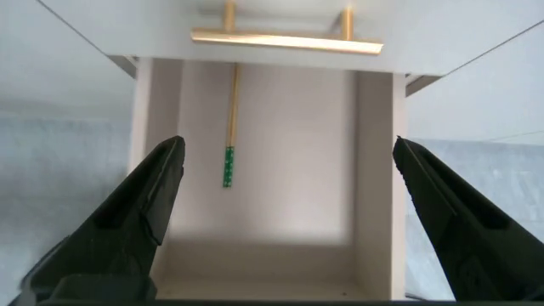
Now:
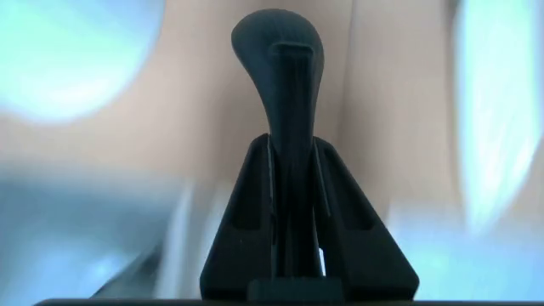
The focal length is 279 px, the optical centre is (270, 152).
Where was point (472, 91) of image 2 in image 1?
out of view
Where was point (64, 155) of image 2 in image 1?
out of view
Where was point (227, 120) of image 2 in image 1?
out of view
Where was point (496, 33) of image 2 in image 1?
out of view
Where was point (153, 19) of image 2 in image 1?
out of view
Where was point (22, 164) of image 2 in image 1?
out of view
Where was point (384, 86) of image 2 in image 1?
out of view
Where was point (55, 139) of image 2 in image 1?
out of view
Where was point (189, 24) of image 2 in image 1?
out of view
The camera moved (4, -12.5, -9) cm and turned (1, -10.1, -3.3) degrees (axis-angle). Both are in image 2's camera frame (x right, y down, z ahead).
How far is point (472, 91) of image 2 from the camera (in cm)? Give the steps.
In image 1: out of view, so can't triangulate
Depth by eye: about 17.1 cm
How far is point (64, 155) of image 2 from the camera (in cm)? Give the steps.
In image 1: out of view, so can't triangulate
Depth by eye: about 20.6 cm
